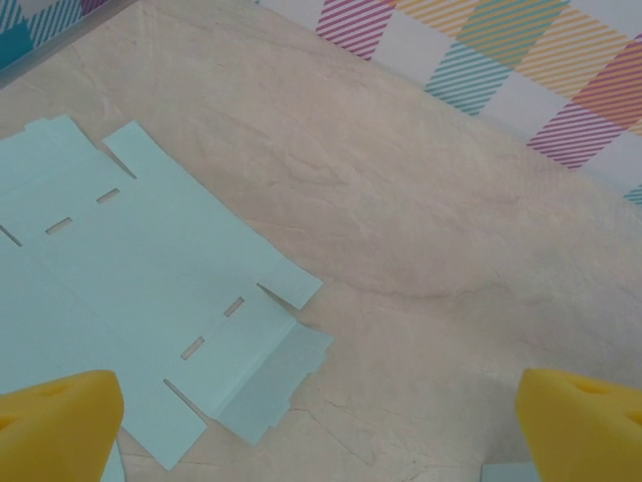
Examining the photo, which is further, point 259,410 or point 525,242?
point 525,242

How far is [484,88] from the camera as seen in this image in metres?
0.54

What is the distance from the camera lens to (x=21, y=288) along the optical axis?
0.915 feet

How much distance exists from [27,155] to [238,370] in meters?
0.25

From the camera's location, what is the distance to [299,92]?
1.572 ft

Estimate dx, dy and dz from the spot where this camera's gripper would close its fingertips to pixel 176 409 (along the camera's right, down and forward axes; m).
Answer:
(-0.097, 0.080, 0.177)

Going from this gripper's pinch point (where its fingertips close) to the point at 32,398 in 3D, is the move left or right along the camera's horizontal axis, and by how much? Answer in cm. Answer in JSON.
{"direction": "left", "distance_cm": 5.6}

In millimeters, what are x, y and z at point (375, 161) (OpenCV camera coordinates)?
(70, -94, 458)

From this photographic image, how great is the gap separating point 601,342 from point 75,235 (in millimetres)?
523

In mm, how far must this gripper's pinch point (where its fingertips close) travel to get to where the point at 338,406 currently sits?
231

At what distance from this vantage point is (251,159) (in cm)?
40.4

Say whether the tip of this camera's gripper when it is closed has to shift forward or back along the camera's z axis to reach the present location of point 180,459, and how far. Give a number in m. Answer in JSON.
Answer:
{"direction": "forward", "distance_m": 0.163}

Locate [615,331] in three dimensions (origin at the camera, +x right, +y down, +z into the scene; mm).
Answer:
(336, 100, 436)

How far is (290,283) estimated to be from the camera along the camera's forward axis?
0.34 m

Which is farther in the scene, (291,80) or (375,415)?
(291,80)

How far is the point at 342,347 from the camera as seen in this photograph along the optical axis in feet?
1.08

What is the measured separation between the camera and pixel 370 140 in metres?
0.47

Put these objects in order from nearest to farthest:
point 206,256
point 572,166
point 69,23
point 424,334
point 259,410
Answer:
point 259,410 → point 206,256 → point 424,334 → point 69,23 → point 572,166

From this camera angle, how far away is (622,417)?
0.220 feet

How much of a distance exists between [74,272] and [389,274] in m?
0.27

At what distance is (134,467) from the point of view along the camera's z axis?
0.25 m

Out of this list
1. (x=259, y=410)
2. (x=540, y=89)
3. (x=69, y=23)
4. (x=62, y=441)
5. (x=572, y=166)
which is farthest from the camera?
(x=572, y=166)

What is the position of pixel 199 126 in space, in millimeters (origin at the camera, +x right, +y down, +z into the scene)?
(-120, -120, 405)

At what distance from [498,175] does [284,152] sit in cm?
29.0

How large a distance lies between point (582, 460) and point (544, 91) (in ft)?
1.86

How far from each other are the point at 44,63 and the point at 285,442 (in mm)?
417

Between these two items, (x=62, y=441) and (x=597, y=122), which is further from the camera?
(x=597, y=122)
